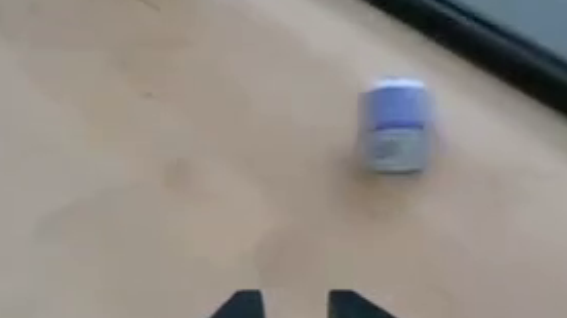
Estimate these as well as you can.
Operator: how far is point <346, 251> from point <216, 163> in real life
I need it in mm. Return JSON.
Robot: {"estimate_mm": 77}
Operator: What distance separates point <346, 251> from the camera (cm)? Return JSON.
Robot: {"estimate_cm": 28.1}
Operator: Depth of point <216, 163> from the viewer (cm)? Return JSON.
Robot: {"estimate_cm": 31.5}
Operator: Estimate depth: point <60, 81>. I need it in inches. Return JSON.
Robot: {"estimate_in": 14.0}
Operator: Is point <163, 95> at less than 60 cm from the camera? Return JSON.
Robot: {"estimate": true}
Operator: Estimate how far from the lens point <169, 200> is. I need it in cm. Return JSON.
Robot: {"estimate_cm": 29.5}
